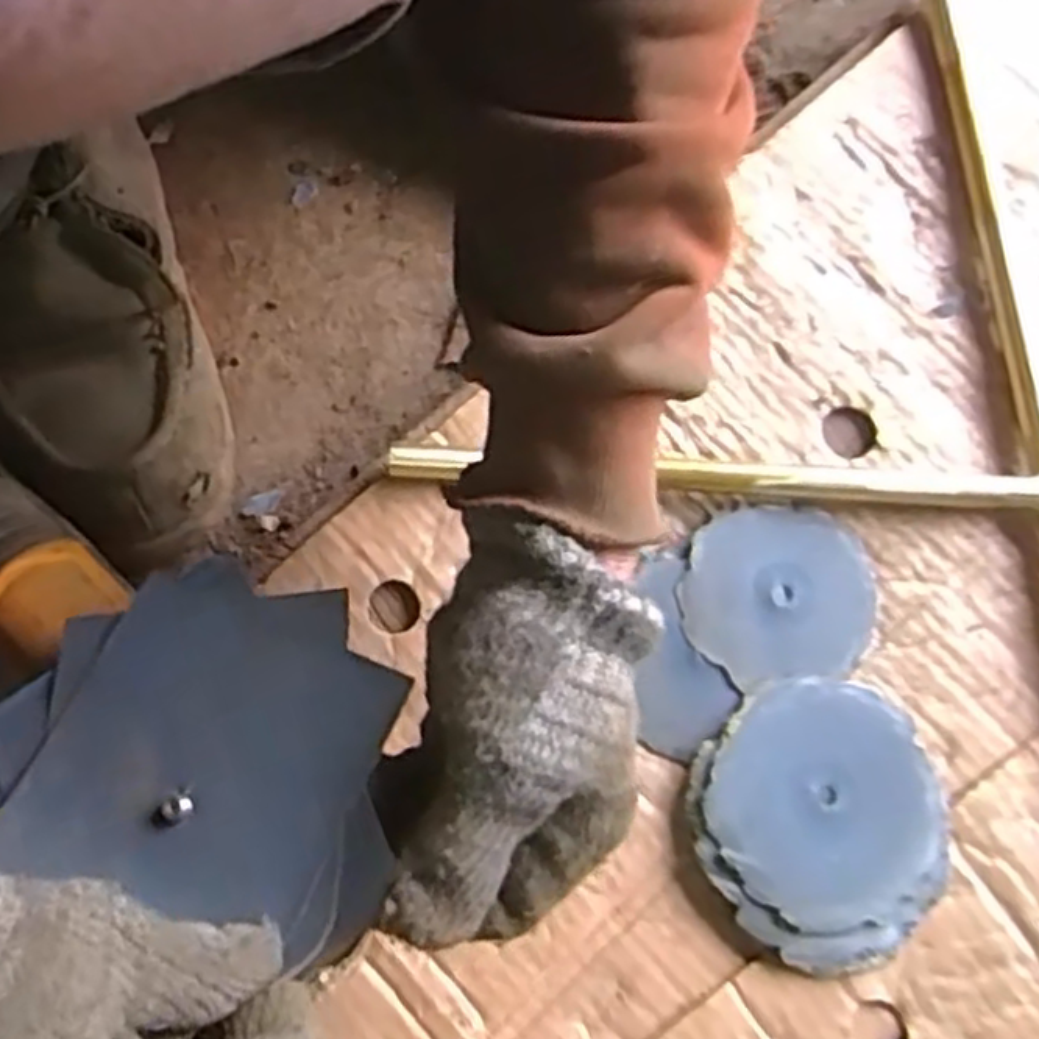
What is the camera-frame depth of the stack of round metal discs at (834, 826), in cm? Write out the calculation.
Opposite edges: (817, 676), (817, 975)
Actual size parallel to the image plane ≈ 13.1 cm
Size in pixels = 975 − 676 = 299 px
Focal length ≈ 990 px
Distance = focal length × actual size / size in pixels = 990 × 13.1 / 299 = 43.4 cm
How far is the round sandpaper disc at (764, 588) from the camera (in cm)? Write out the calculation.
Opposite edges: (678, 600), (877, 600)
Actual size parallel to the image plane ≈ 9.1 cm
Size in pixels = 877 − 678 = 199 px
Distance = focal length × actual size / size in pixels = 990 × 9.1 / 199 = 45.3 cm
